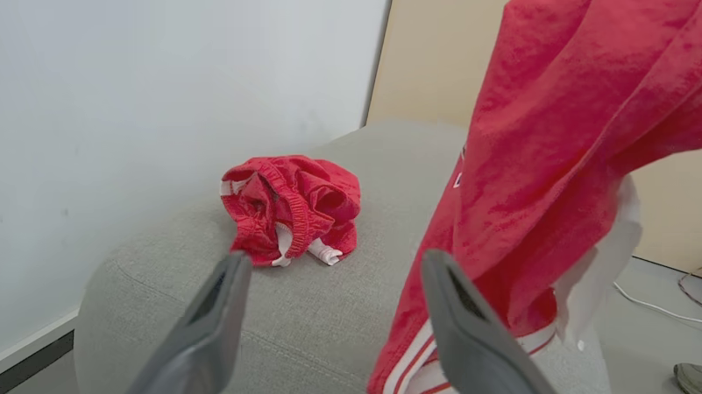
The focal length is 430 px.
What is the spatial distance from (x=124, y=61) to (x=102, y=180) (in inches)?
7.42

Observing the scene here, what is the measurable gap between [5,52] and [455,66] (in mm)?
1236

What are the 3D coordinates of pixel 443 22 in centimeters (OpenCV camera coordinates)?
(29.2, -55.0, 140.2)

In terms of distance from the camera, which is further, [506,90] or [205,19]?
[205,19]

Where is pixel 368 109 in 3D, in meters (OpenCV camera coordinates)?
(0.066, -0.331, 1.669)

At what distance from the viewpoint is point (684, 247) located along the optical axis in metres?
1.392

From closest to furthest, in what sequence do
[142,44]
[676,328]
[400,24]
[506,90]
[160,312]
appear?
1. [506,90]
2. [160,312]
3. [142,44]
4. [676,328]
5. [400,24]

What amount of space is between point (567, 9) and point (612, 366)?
971 millimetres

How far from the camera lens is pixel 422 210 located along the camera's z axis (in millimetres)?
581

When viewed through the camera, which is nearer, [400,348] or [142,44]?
[400,348]

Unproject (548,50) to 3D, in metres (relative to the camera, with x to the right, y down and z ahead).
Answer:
(0.096, -0.071, 0.218)

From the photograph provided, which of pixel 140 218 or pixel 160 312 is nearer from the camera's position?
pixel 160 312

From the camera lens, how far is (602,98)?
19.5cm

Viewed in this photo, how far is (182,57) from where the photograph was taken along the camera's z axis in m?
0.739

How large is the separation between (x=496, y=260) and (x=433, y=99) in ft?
4.392

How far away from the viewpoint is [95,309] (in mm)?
422

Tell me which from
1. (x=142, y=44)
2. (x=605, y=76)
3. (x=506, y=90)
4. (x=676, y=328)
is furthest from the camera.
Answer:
(x=676, y=328)

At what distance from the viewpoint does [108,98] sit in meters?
0.628

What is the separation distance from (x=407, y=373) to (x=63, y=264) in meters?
0.615

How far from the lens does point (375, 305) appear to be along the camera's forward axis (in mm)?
405

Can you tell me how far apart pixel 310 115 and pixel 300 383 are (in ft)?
3.246

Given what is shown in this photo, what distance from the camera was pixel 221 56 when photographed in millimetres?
830

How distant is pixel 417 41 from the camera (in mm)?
1438
